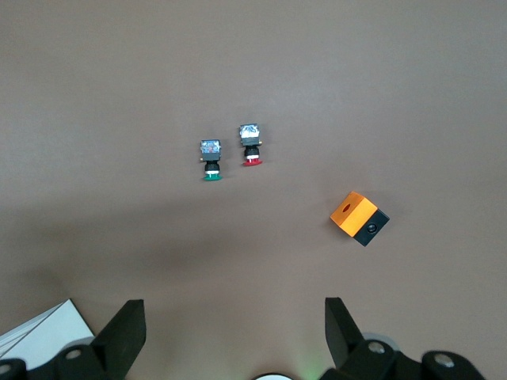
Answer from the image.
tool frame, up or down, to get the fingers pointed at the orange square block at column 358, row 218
down

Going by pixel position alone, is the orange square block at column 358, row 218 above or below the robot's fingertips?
above

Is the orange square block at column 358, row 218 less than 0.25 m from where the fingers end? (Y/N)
N

